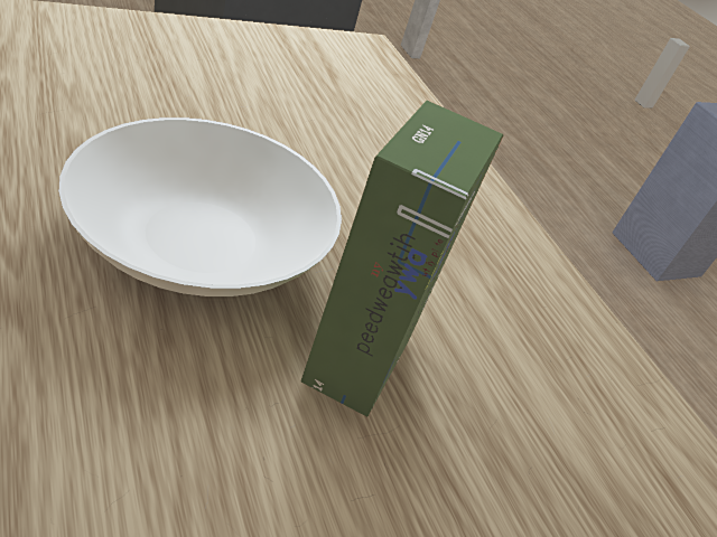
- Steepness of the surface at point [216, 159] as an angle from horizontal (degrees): 44
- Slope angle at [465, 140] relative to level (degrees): 0
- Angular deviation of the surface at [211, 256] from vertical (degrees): 90
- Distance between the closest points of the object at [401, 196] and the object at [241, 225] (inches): 1.1
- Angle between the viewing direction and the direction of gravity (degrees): 51
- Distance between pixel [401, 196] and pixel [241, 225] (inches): 8.9
